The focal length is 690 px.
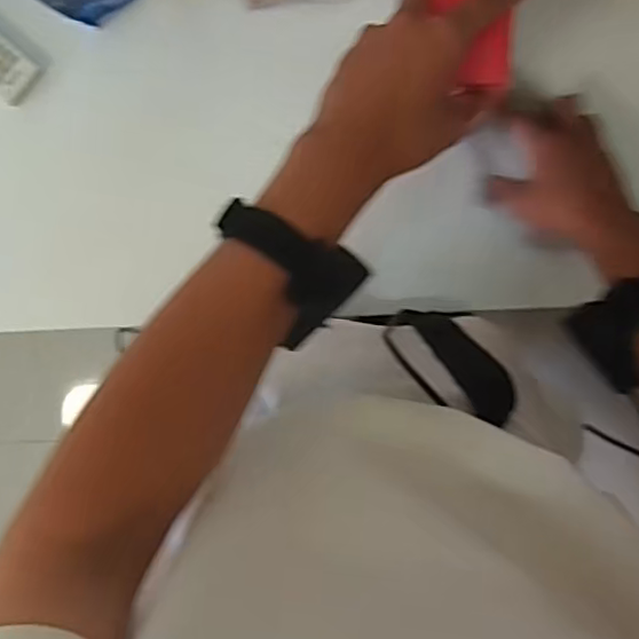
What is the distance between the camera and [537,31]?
26.30 inches

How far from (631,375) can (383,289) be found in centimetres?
25.9

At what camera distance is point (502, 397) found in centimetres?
43.2

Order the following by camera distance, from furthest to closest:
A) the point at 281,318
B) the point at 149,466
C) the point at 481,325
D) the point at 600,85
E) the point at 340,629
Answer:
1. the point at 600,85
2. the point at 481,325
3. the point at 281,318
4. the point at 149,466
5. the point at 340,629

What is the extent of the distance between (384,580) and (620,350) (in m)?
0.279

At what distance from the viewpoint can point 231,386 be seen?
1.174 feet

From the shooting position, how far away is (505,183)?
0.605 m

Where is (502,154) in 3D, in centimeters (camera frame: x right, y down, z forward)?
(15.5, -14.3, 60.4)

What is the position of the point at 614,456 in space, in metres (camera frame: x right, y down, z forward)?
(0.293, 0.137, 0.722)

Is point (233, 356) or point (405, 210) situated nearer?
point (233, 356)

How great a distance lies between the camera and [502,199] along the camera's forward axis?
2.013 feet

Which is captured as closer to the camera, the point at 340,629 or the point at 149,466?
the point at 340,629

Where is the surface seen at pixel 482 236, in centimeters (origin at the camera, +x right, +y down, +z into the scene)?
(15.1, -7.9, 65.9)

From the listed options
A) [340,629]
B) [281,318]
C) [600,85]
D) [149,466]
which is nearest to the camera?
[340,629]

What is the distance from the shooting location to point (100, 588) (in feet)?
1.001

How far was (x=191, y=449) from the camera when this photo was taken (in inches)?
13.66

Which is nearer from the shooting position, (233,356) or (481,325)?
(233,356)

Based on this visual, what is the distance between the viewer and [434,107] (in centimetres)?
38.8

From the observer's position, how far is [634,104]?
25.37 inches

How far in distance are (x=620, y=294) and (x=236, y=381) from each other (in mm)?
283

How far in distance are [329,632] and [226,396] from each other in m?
0.129

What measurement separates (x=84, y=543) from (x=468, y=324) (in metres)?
0.346
